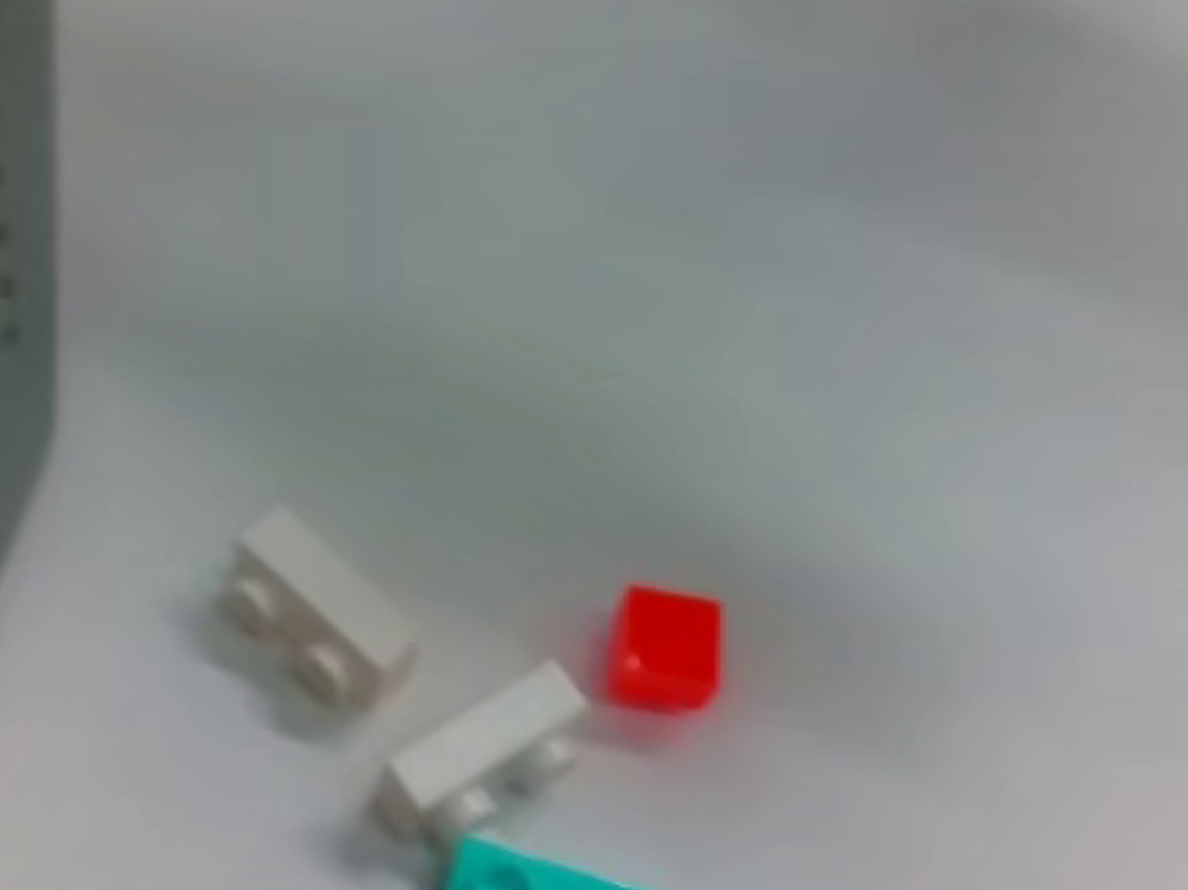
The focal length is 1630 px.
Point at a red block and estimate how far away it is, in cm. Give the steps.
Position in the image: (665, 649)
Opposite edges: (662, 711), (670, 593)
Span in the image = sqrt((670 - 662)^2 + (711 - 593)^2) = 118 px
Real span: about 1.9 cm
Distance = focal length * real span / span in the image = 1630 * 1.9 / 118 = 26.2 cm
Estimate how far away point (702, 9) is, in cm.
35.4
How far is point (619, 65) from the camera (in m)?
0.341
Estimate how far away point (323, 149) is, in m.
0.318
